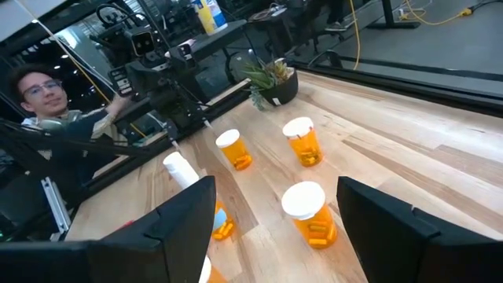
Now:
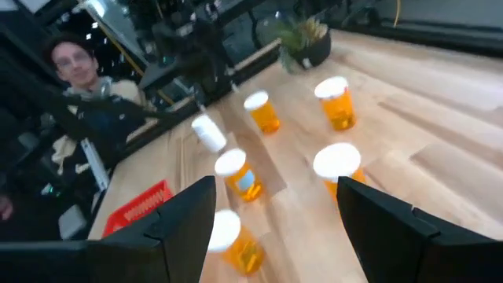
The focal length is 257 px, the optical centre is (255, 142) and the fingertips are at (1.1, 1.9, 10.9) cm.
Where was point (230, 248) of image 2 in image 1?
out of view
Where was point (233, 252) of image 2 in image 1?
out of view
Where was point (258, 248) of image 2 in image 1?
out of view
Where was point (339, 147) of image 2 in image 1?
[306, 185]
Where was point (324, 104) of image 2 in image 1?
[292, 141]
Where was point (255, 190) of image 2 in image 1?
[226, 228]
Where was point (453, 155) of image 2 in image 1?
[407, 189]
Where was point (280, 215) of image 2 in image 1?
[252, 253]
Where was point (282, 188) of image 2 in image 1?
[254, 225]
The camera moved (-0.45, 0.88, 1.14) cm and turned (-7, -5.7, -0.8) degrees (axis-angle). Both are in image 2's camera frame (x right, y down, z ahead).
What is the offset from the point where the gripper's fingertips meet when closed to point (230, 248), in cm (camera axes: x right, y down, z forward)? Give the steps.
In image 1: out of view, so can't triangulate
Depth by eye ≈ 24.9 cm
Right of the camera = (x - centre x) · depth / focal length = (230 - 255) · 24.9 / 257 = -2.4 cm
Down from the camera = (y - centre y) · depth / focal length = (248 - 142) · 24.9 / 257 = 10.3 cm
Offset = (right, down, depth) - fingertips = (-2.4, 10.3, 24.9) - (1.1, 1.9, 10.9) = (-3.5, 8.4, 14.0) cm
If I closed now, would that point be between the fingertips? no
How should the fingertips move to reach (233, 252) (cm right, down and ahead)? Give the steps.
In image 1: out of view, so can't triangulate
Depth by eye ≈ 25.5 cm
Right of the camera = (x - centre x) · depth / focal length = (233 - 255) · 25.5 / 257 = -2.2 cm
Down from the camera = (y - centre y) · depth / focal length = (252 - 142) · 25.5 / 257 = 10.9 cm
Offset = (right, down, depth) - fingertips = (-2.2, 10.9, 25.5) - (1.1, 1.9, 10.9) = (-3.3, 9.0, 14.6) cm
If I closed now, would that point be between the fingertips? no
